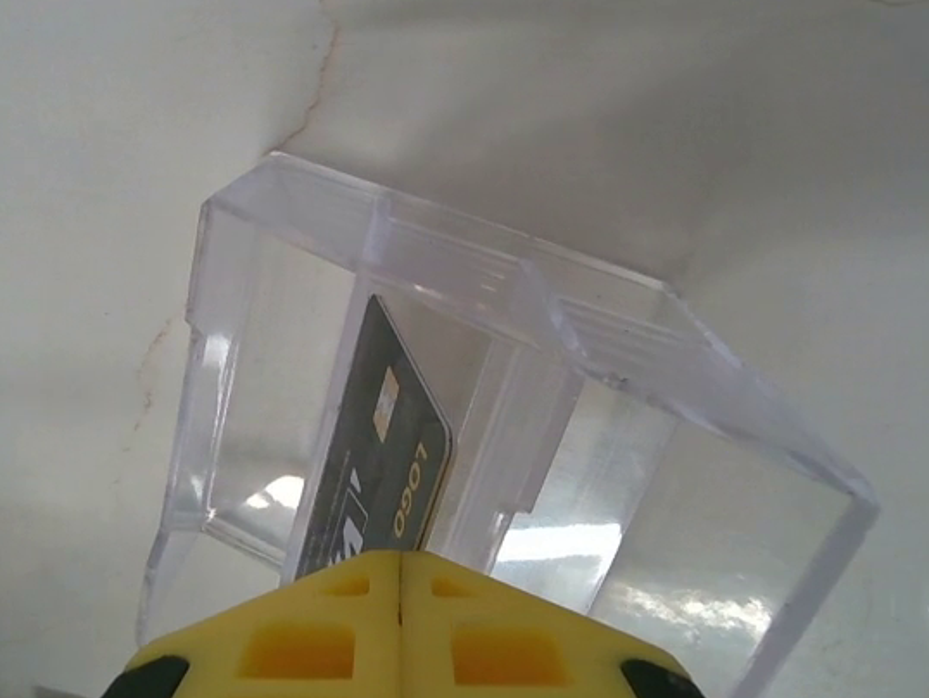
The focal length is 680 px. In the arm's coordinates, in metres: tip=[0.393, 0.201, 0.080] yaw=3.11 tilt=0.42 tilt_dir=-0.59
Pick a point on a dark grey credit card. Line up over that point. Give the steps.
Dark grey credit card: at (389, 444)
Going straight down, the gripper lands at: (494, 438)
Gap right in the image ≈ -0.014 m
Gap up in the image ≈ 0.007 m
Image right, in the arm's axes = (cos(yaw), sin(yaw)) = (cos(3.11), sin(3.11)) = (-1.000, 0.032)
Image up, in the arm's axes = (-sin(yaw), cos(yaw)) = (-0.032, -1.000)
Move = gap right · image right + gap up · image up = -0.014 · (-1.000, 0.032) + 0.007 · (-0.032, -1.000) = (0.014, -0.007) m
New position = tip + move = (0.393, 0.201) + (0.014, -0.007) = (0.407, 0.194) m
Length of the move = √(0.014² + (-0.007)²) = 0.016 m
Lined up already (within 0.02 m)? 0.016 < 0.02, so yes
